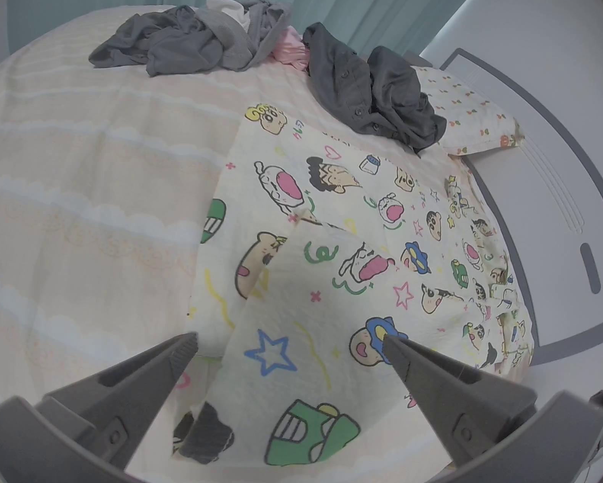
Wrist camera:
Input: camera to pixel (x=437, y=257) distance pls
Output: 23.3 centimeters
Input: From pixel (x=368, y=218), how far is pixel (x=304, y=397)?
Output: 15.8 centimeters
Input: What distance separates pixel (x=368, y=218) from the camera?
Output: 18.8 centimeters
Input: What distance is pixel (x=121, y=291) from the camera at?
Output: 8.4 centimeters
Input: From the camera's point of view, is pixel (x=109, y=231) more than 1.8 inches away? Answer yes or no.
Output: yes
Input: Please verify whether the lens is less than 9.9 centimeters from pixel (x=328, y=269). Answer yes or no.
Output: no
